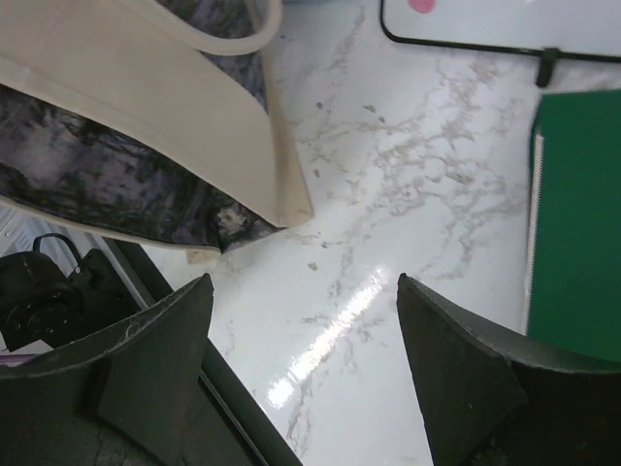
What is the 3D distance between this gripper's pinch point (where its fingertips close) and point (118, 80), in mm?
191

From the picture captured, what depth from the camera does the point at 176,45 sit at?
0.863 ft

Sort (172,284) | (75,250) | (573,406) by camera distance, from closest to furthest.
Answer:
(573,406) < (172,284) < (75,250)

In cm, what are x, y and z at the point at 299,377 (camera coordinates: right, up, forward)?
(-0.9, -14.0, 37.1)

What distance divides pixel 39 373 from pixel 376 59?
44.5cm

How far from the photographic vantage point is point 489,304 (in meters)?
0.32

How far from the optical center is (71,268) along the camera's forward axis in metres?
0.52

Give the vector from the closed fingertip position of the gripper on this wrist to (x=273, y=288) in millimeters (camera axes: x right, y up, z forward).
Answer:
(-36, -38, 256)

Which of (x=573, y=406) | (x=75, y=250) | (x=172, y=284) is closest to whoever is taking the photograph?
(x=573, y=406)

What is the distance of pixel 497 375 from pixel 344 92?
0.41 metres

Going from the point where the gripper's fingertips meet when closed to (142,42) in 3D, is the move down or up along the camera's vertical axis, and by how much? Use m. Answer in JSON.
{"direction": "up", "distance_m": 0.146}

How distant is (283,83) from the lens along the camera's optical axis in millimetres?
471

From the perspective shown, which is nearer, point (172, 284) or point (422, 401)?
point (422, 401)

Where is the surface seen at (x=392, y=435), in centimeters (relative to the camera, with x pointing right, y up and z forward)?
(7.3, -17.5, 32.6)

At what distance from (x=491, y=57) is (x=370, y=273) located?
0.25 m

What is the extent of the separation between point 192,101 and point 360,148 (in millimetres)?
190

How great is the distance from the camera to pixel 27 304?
13.54 inches

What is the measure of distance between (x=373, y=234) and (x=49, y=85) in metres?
0.28

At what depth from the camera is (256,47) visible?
1.025ft

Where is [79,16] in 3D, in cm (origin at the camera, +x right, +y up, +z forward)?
(-13.5, 12.7, 22.0)

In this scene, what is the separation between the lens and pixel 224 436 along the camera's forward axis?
15.03 inches

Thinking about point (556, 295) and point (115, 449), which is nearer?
point (115, 449)

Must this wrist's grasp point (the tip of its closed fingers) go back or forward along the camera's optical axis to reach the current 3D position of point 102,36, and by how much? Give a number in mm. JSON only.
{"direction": "forward", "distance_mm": 81}

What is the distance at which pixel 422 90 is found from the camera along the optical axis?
1.302 ft

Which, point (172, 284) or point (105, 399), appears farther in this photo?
point (172, 284)

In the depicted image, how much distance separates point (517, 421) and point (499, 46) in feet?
1.26

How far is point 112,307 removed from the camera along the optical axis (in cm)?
44.8
